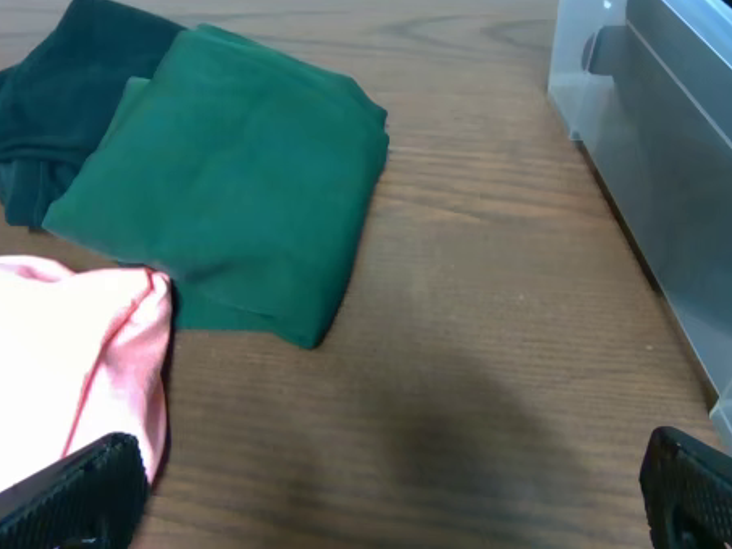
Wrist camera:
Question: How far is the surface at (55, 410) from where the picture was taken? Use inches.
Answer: 7.4

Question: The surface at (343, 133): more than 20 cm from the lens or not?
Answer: yes

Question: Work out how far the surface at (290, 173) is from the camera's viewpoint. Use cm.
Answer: 25.9

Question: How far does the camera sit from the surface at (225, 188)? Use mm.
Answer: 242

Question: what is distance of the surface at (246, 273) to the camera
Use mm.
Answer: 242

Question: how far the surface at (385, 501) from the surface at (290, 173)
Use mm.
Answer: 156

